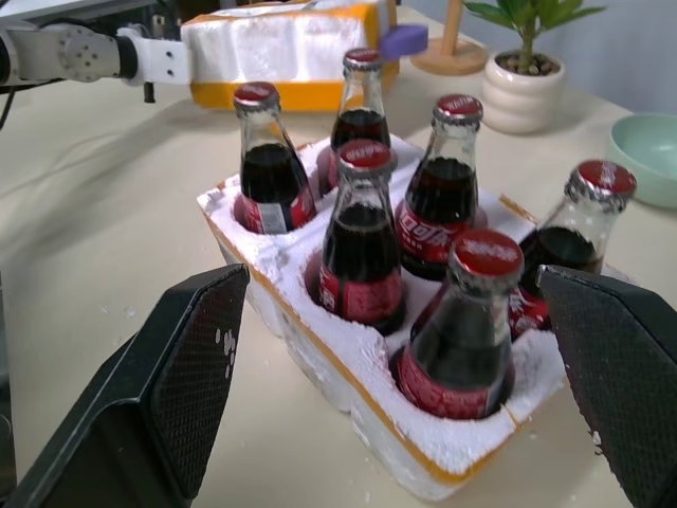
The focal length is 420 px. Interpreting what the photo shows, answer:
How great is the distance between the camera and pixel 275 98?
0.253 meters

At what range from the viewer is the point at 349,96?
1.031ft

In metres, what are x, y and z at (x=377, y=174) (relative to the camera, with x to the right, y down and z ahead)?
(0.021, -0.038, 0.199)

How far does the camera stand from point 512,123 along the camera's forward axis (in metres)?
0.520

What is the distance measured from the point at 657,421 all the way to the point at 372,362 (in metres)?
0.157

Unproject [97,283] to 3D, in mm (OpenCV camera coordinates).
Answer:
(-217, 27, 382)

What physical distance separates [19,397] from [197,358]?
334 mm

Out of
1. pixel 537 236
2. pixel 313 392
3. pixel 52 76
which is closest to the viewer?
pixel 537 236

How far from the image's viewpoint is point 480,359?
0.175m

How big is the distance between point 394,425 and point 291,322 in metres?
0.094

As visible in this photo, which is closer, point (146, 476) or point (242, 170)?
point (146, 476)

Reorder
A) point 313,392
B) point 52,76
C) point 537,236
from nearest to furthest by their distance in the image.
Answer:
point 537,236
point 313,392
point 52,76

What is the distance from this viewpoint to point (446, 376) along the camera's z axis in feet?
0.601

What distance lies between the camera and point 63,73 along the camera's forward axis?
1.396 ft

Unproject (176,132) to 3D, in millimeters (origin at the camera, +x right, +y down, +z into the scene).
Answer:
(-208, -160, 551)

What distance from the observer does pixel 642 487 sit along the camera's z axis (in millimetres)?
65

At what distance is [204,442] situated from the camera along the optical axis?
0.240 feet

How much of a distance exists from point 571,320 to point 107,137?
0.600 m

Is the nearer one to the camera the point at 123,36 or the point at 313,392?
the point at 313,392

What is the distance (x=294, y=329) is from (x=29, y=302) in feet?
0.889

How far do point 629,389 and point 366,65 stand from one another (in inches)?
11.03

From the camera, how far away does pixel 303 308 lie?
238mm

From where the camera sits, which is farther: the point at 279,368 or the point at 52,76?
the point at 52,76
